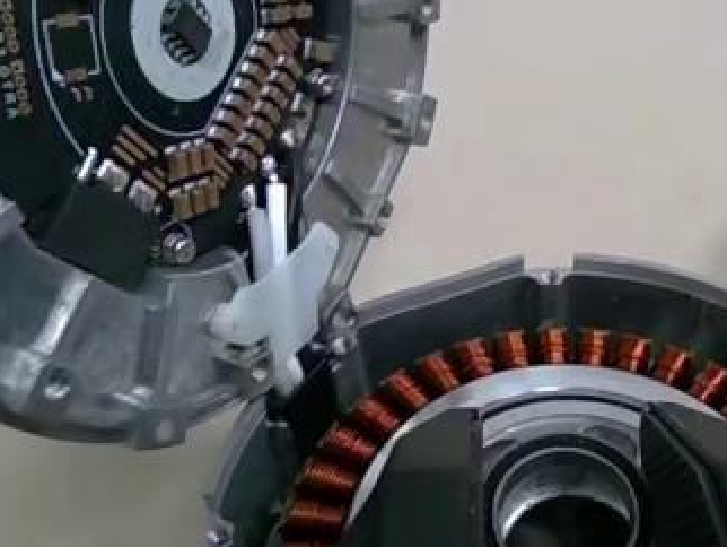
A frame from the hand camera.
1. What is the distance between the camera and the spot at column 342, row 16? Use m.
Roughly 0.126 m from the viewpoint.
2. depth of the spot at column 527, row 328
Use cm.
Maybe 13.7 cm.
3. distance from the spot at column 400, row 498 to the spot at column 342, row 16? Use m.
roughly 0.071 m
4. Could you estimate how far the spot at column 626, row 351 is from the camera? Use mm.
Roughly 130 mm from the viewpoint.
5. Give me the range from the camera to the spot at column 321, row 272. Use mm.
That's 126 mm.
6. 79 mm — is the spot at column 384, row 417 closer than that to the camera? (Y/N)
N.
